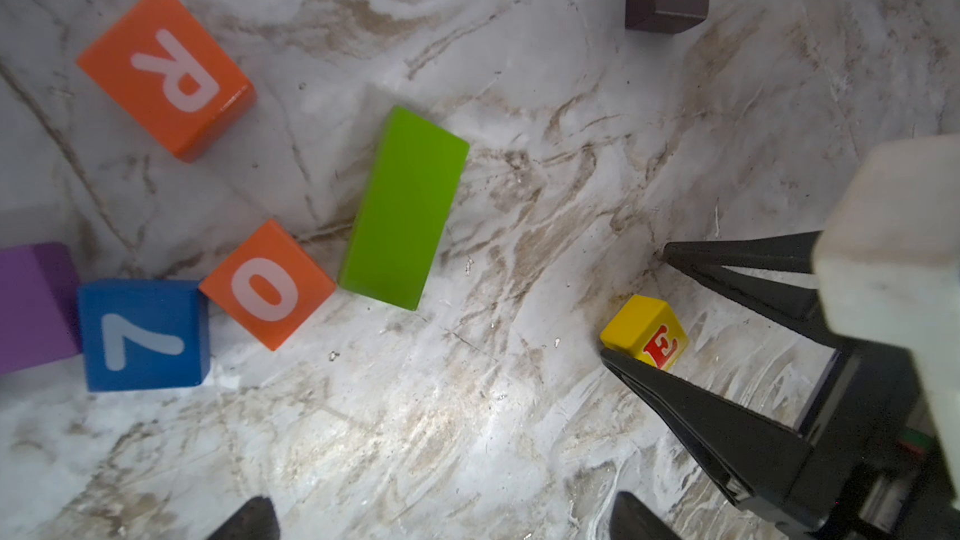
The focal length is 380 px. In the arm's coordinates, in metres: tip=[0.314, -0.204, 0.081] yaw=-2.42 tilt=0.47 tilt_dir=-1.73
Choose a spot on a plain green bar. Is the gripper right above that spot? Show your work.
Plain green bar: at (403, 208)
Spot straight below the gripper: (384, 397)
Offset right in the picture ≈ 0.005 m
Offset up in the picture ≈ 0.072 m
Picture right, in the arm's axes = (cos(yaw), sin(yaw)) = (cos(-2.42), sin(-2.42)) = (-0.751, -0.661)
Picture up, in the arm's axes = (-sin(yaw), cos(yaw)) = (0.661, -0.751)
Move = offset right · picture right + offset up · picture up = 0.005 · (-0.751, -0.661) + 0.072 · (0.661, -0.751) = (0.044, -0.057) m
Goal = tip + move = (0.314, -0.204) + (0.044, -0.057) = (0.358, -0.261) m
Length of the move = √(0.044² + (-0.057)²) = 0.072 m
Lined up (within 0.02 m)? 0.072 ≥ 0.02, so no
